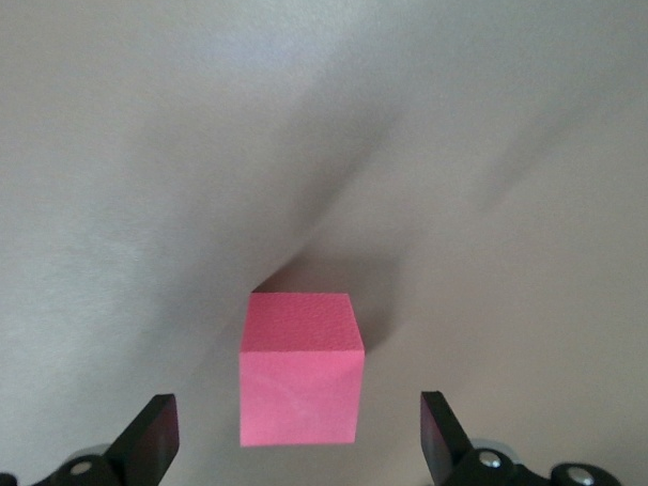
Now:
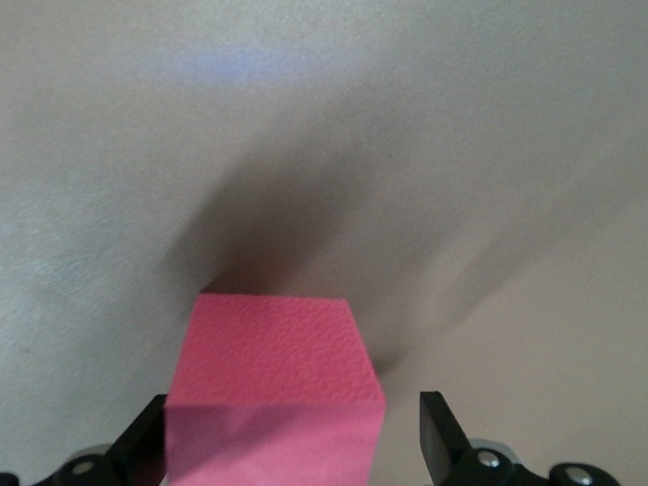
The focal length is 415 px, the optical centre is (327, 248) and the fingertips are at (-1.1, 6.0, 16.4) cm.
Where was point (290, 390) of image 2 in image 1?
[309, 345]
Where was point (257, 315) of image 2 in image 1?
[288, 305]
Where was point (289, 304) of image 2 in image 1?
[309, 298]
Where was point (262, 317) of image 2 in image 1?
[292, 306]
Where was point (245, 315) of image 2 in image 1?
[281, 305]
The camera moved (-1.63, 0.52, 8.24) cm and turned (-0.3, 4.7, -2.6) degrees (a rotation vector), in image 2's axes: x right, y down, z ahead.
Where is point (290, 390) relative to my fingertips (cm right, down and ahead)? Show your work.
Same point in image 1: (309, 345)
Lens distortion: small
With the camera's turn undone = (309, 345) rotated by (0.3, -4.7, 2.6) degrees = (270, 342)
Parallax in y = 342 - 390 = -48 px
Pixels from centre = 342 - 248 = 94 px
Depth = (focal length · move down - pixels from centre · move ahead) / parallax = (415 · 0.52 - 94 · 8.24) / (-48) = (215.8 - 774.56) / (-48) = -558.76 / (-48) = 11.6 cm
Right of the camera = (x - centre x) · depth / focal length = (290 - 327) · 11.6 / 415 = -1.0 cm
Down from the camera = (y - centre y) · depth / focal length = (390 - 248) · 11.6 / 415 = 4.0 cm
Offset = (right, down, depth) - fingertips = (-1.0, 4.0, 11.6) - (-1.1, 6.0, 16.4) = (0.1, -2.0, -4.8) cm
Between the fingers? no
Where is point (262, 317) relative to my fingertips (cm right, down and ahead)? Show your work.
Same point in image 1: (292, 306)
Lens distortion: small
With the camera's turn undone = (292, 306) rotated by (0.3, -4.7, 2.6) degrees = (255, 302)
Parallax in y = 302 - 317 = -15 px
Pixels from centre = 302 - 248 = 54 px
Depth = (focal length · move down - pixels from centre · move ahead) / parallax = (415 · 0.52 - 54 · 8.24) / (-15) = (215.8 - 444.96) / (-15) = -229.16 / (-15) = 15.3 cm
Right of the camera = (x - centre x) · depth / focal length = (262 - 327) · 15.3 / 415 = -2.4 cm
Down from the camera = (y - centre y) · depth / focal length = (317 - 248) · 15.3 / 415 = 2.5 cm
Offset = (right, down, depth) - fingertips = (-2.4, 2.5, 15.3) - (-1.1, 6.0, 16.4) = (-1.3, -3.5, -1.1) cm
Between the fingers? no
